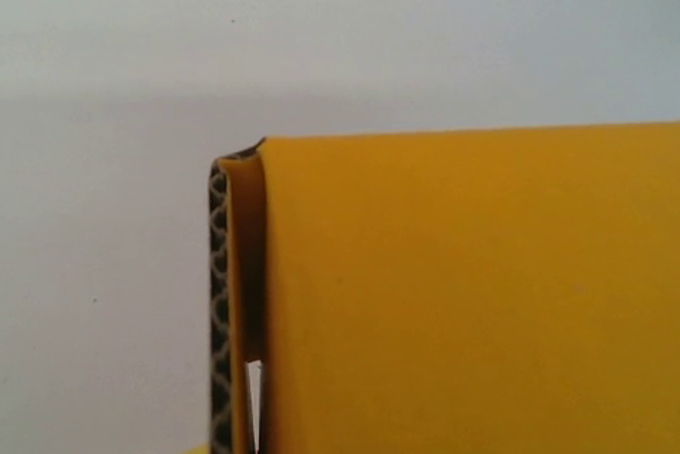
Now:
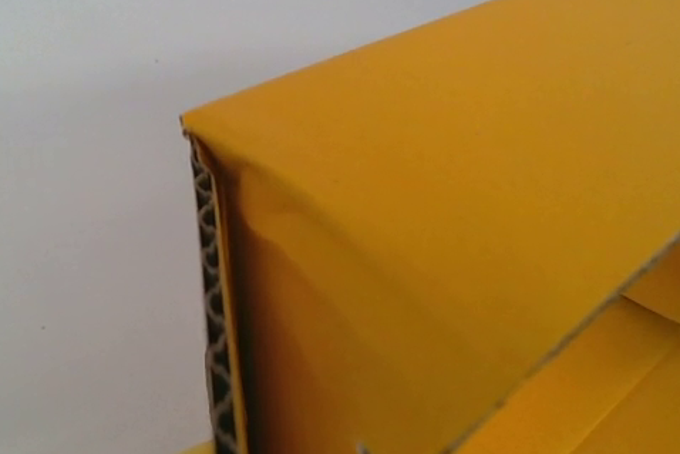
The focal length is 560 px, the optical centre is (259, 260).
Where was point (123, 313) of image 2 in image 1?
[180, 294]
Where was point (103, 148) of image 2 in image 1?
[168, 108]
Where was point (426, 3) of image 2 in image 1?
[509, 0]
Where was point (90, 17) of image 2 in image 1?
out of view
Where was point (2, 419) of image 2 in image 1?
[39, 399]
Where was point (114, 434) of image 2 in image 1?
[164, 431]
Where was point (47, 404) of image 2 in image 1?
[92, 388]
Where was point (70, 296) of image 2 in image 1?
[124, 268]
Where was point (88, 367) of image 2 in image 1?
[140, 351]
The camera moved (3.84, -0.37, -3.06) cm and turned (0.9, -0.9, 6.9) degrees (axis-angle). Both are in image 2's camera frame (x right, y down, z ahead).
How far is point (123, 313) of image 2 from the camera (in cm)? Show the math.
Same point in image 1: (180, 294)
Lens distortion: small
With the camera's turn undone = (180, 294) rotated by (-0.9, 0.9, -6.9) degrees = (194, 311)
Shift in x = 194 − 123 = 71 px
Pixels from centre = 194 − 259 = -65 px
Depth = (focal length × move right − pixels from centre × move ahead) ÷ shift = (560 × 3.84 − (-65) × (-3.06)) ÷ 71 = (2150.4 − 198.9) ÷ 71 = 1951.5 ÷ 71 = 27.5 cm
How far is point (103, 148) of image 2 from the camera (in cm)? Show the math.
Same point in image 1: (168, 108)
Lens distortion: small
With the camera's turn undone = (168, 108) rotated by (-0.9, 0.9, -6.9) degrees = (160, 129)
Shift in x = 160 − 103 = 57 px
Pixels from centre = 160 − 259 = -99 px
Depth = (focal length × move right − pixels from centre × move ahead) ÷ shift = (560 × 3.84 − (-99) × (-3.06)) ÷ 57 = (2150.4 − 302.94) ÷ 57 = 1847.46 ÷ 57 = 32.4 cm
